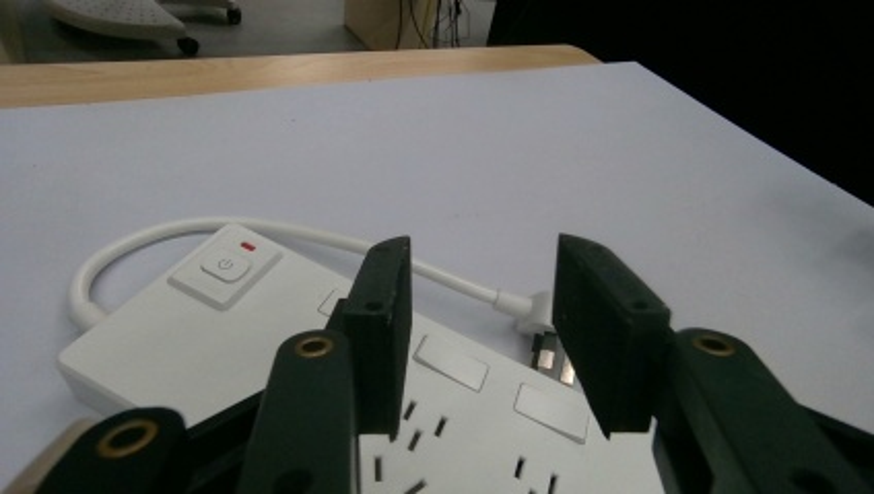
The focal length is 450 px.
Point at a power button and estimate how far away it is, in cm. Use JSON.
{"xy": [229, 266], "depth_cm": 18.7}
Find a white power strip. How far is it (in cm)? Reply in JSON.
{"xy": [178, 355], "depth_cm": 15.9}
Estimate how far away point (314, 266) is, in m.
0.201
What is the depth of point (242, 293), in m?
0.182
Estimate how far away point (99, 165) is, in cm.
24.8
